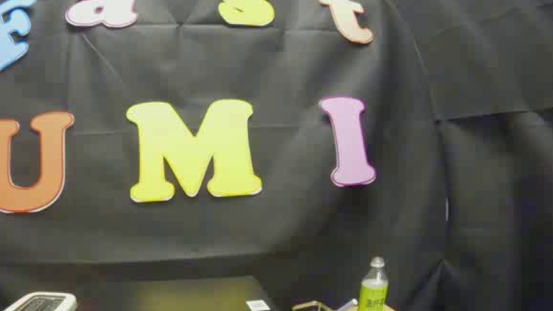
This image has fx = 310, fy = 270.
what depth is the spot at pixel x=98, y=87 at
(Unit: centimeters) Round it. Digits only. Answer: 79
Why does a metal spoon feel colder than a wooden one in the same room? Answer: Metal conducts heat away from your hand faster than wood does.
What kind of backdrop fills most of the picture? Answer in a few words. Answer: Dark, creased fabric
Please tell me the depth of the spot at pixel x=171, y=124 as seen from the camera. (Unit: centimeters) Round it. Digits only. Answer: 84
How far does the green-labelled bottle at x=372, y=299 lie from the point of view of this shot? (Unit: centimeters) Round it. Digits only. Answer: 59
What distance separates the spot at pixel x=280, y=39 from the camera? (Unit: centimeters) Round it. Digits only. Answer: 106
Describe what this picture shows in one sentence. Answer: Colourful cut-out letters are fixed to a dark cloth backdrop, with a bottle and a few other items partly visible along the bottom edge.
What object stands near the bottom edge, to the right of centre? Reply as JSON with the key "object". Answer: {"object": "bottle"}
